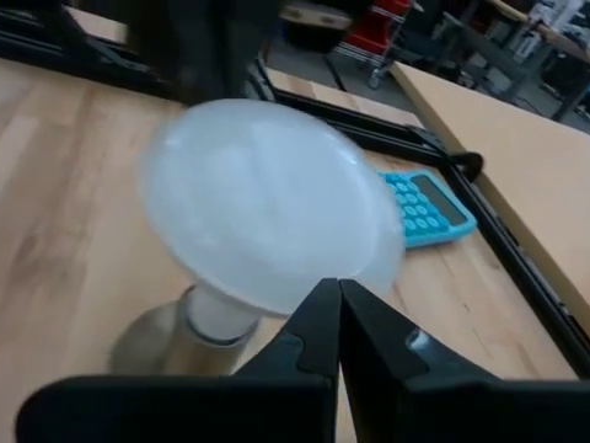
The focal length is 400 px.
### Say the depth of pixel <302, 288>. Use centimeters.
Pixel <302, 288> sits about 12.1 cm away.

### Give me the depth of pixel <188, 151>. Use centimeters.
Approximately 13.1 cm.

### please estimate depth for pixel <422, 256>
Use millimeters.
Somewhere near 428 mm.

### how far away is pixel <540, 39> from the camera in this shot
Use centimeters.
Depth: 268.6 cm.

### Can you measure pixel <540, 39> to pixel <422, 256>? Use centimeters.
It's about 302.0 cm.

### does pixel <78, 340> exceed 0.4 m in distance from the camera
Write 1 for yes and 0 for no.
0

